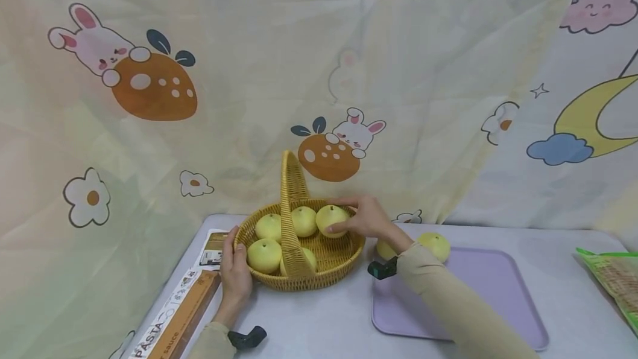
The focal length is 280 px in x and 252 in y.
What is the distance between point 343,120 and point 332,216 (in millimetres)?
212

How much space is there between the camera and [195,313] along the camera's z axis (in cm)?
52.0

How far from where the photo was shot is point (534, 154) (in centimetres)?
52.7

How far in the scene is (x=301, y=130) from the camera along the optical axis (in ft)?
1.809

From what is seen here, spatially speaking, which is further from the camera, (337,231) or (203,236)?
(203,236)

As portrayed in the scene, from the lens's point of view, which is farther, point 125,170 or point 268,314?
point 268,314

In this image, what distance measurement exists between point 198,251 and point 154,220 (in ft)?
0.461

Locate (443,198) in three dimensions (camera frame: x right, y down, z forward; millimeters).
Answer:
(292, 50, 644)

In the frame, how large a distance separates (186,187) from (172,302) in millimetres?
266

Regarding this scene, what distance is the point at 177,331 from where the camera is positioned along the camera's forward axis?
485 mm

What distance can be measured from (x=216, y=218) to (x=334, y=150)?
0.387 m

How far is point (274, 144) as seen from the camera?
579 mm

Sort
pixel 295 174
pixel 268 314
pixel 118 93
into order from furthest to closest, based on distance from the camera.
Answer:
pixel 295 174
pixel 268 314
pixel 118 93

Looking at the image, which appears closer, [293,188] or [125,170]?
[125,170]

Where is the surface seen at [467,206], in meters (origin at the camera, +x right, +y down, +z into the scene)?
(0.351, 0.072, 0.647)

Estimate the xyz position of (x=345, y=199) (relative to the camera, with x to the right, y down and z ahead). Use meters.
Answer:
(0.054, 0.044, 0.559)

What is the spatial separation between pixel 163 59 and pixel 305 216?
16.04 inches

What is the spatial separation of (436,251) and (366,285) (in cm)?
16.0

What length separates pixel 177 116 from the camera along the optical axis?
1.740 feet

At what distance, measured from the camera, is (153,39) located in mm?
438

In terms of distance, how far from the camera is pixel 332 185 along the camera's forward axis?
0.635 metres

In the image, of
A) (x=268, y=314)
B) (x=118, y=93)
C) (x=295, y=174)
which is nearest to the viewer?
(x=118, y=93)

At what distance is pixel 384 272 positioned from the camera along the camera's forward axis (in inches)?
18.54
